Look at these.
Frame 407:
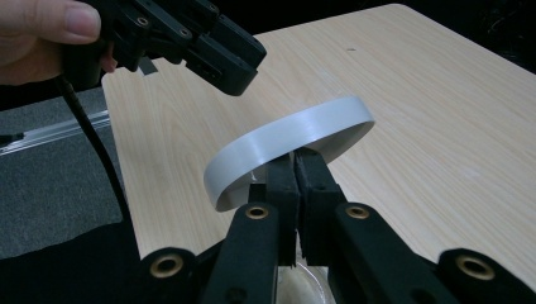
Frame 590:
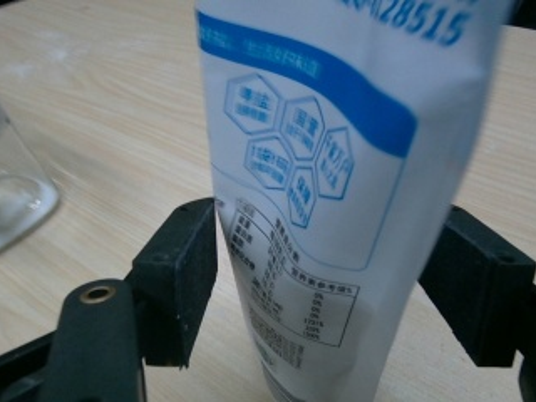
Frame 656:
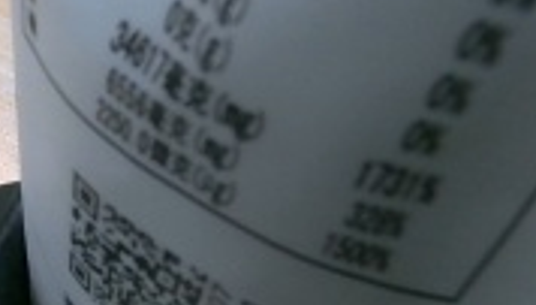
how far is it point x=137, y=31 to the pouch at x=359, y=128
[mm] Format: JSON {"value_mm": 16}
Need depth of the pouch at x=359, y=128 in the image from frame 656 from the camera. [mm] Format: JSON {"value_mm": 41}
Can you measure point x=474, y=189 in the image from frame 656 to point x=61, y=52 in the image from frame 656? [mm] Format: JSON {"value_mm": 31}
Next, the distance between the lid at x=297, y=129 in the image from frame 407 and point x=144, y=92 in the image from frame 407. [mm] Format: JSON {"value_mm": 342}
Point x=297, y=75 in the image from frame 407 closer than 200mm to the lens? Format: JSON {"value": false}
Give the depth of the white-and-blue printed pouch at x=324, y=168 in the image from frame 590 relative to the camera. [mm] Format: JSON {"value_mm": 52}
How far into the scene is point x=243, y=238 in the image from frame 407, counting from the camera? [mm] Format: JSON {"value_mm": 61}
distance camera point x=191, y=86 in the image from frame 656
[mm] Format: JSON {"value_mm": 44}
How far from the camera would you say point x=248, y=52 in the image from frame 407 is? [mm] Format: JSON {"value_mm": 191}
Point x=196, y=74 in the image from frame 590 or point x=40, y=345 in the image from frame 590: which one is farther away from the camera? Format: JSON {"value": "point x=196, y=74 in the image from frame 590"}
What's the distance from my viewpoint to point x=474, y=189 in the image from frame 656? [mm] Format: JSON {"value_mm": 42}
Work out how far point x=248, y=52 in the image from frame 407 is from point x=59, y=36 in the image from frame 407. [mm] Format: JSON {"value_mm": 108}
